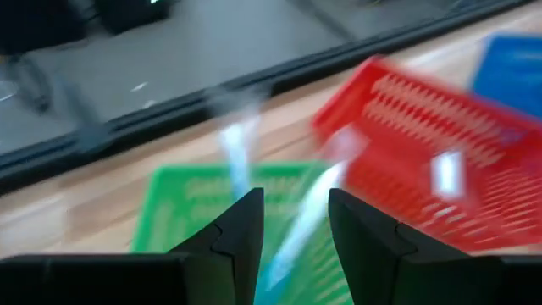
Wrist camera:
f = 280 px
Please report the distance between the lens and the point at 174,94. It's about 155.5cm away.
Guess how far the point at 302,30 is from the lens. That's 208.3cm.
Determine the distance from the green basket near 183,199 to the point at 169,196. 1.1cm or so.
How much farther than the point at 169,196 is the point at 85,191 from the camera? It's 4.7cm deeper.
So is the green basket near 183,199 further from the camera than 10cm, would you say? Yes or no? Yes.
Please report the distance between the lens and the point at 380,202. The point at 380,202 sits about 21.5cm away.
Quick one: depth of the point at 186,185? Depth: 17.5cm.
